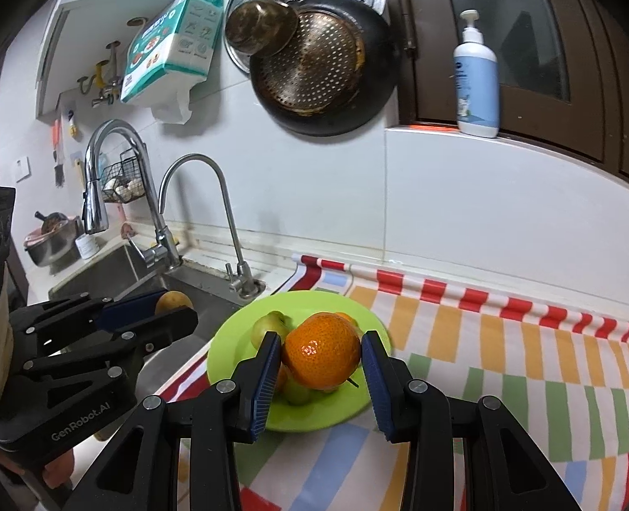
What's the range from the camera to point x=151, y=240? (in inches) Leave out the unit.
29.0
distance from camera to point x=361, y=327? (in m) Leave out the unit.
0.314
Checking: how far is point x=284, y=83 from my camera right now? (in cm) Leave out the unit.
29.1
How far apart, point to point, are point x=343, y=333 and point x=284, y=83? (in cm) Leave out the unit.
32.8
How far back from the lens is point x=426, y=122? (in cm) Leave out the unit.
32.4
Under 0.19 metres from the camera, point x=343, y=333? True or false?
True.
